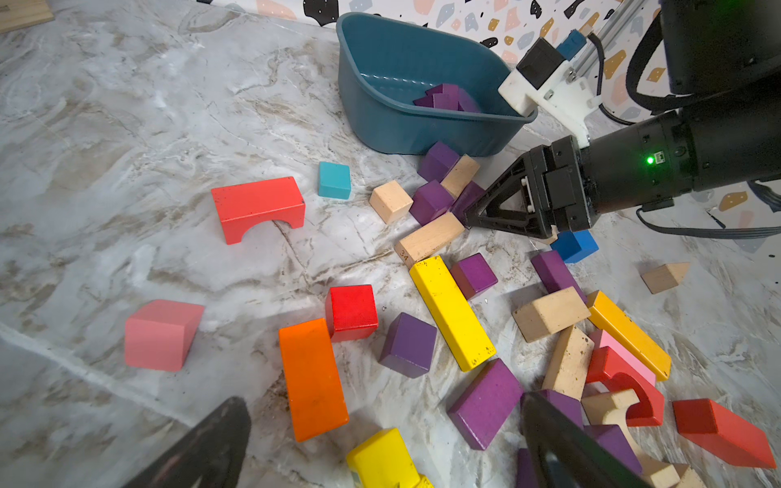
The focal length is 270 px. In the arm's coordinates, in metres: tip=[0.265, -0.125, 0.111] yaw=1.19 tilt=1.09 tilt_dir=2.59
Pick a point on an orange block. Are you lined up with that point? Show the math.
Orange block: pixel (313, 381)
Where the gripper would land if it went straight down: (348, 420)
Gap right in the image ~ -0.021 m
Gap up in the image ~ 0.017 m
Image right, in the arm's axes = (cos(yaw), sin(yaw)) = (cos(1.19), sin(1.19)) = (0.372, 0.928)
Image up, in the arm's axes = (-sin(yaw), cos(yaw)) = (-0.928, 0.372)
Move = gap right * image right + gap up * image up = -0.021 * (0.372, 0.928) + 0.017 * (-0.928, 0.372) = (-0.024, -0.013) m
Target = tip + move = (0.265, -0.125) + (-0.024, -0.013) = (0.241, -0.138) m
Distance to move = sqrt((-0.024)**2 + (-0.013)**2) = 0.027 m
Lined up (within 0.02 m)? 0.027 >= 0.02, so no
